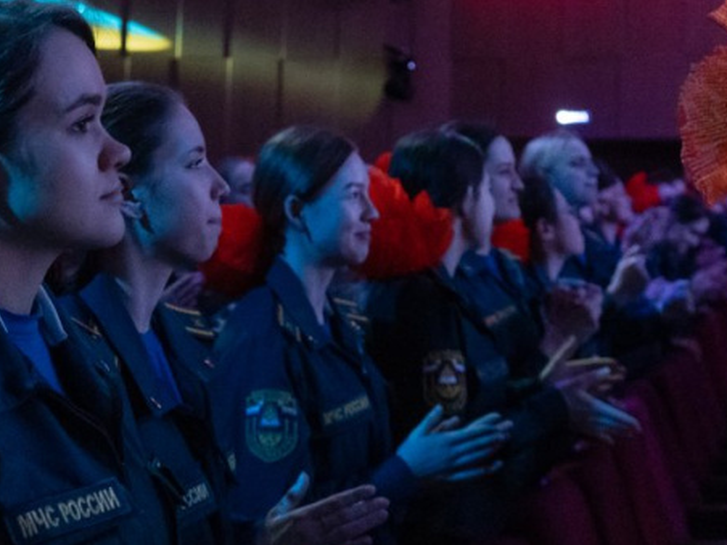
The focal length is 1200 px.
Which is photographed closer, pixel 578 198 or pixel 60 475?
pixel 60 475

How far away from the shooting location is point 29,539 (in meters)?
1.03

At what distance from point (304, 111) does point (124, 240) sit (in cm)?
685

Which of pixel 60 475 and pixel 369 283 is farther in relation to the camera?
pixel 369 283

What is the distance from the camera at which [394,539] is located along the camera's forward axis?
2376 millimetres

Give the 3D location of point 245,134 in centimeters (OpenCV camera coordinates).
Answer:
(-85, -99, 855)

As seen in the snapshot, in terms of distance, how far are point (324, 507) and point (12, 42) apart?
782 mm

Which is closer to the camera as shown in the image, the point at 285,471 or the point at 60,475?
the point at 60,475

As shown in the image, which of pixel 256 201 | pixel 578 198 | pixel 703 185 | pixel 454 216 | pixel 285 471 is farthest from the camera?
pixel 578 198

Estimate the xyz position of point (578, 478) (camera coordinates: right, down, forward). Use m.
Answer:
(0.42, 0.40, 2.34)

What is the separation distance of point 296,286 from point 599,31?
236 inches

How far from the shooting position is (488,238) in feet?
10.5

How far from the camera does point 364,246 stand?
241 centimetres

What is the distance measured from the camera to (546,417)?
2.75 metres

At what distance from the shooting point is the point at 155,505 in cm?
128

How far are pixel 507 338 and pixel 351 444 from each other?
983mm

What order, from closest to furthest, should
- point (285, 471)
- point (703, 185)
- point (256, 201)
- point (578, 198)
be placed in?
point (703, 185) → point (285, 471) → point (256, 201) → point (578, 198)

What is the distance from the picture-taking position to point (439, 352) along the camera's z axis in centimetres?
278

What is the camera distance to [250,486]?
206 centimetres

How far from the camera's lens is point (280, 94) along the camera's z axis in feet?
27.9

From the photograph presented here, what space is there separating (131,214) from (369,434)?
86 centimetres

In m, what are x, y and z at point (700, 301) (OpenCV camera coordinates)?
(1.68, 0.14, 6.01)

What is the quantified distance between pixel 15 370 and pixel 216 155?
7642 millimetres
